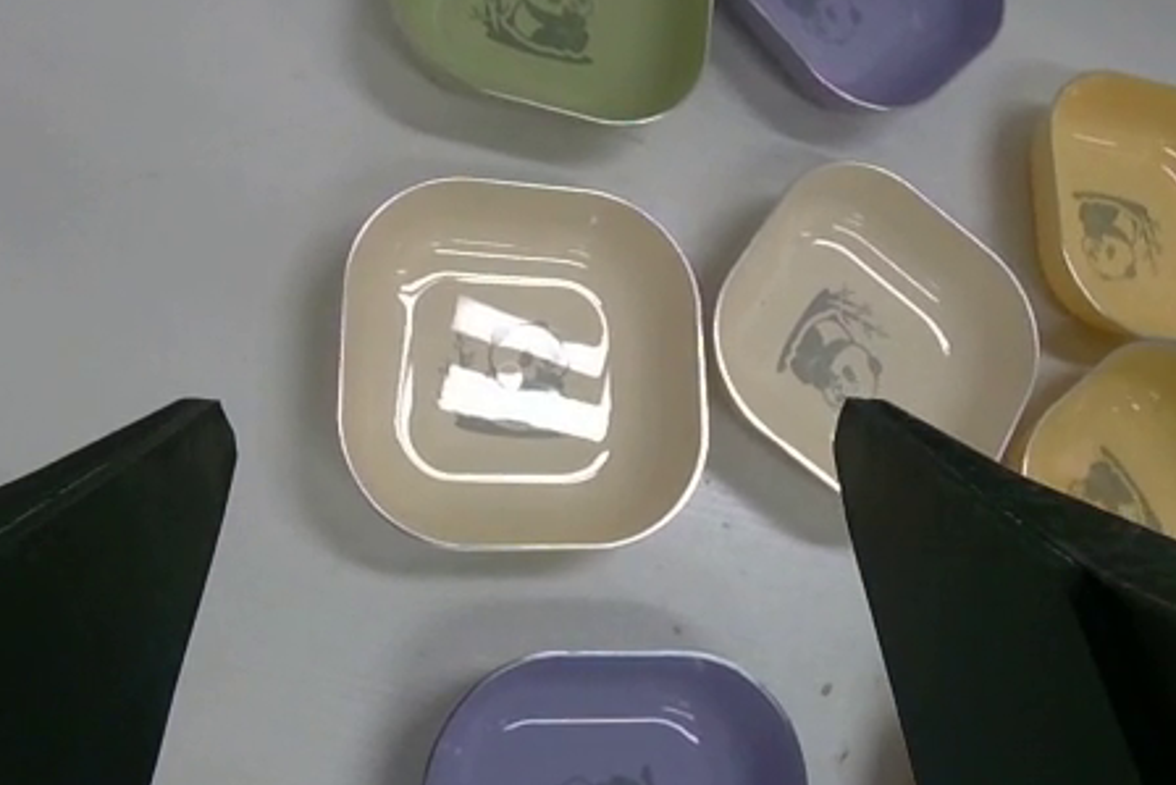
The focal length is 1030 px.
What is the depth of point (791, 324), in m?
0.47
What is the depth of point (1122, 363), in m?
0.48
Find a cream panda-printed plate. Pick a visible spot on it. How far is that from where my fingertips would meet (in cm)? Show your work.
Where the fingertips would meet: pixel (528, 421), depth ≈ 14.9 cm
Cream panda-printed plate: pixel (862, 295), depth ≈ 48.1 cm
Ahead = object depth − fingertip depth = 48.1 − 14.9 = 33.2 cm
Right of the fingertips ≈ 14.3 cm
Down from the fingertips ≈ -2.3 cm
Straight-line distance = √(ahead² + right² + down²) = √(33.2² + 14.3² + (-2.3)²) = 36.2 cm
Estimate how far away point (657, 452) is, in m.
0.43
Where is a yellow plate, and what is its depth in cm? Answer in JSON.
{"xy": [1153, 187], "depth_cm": 55.6}
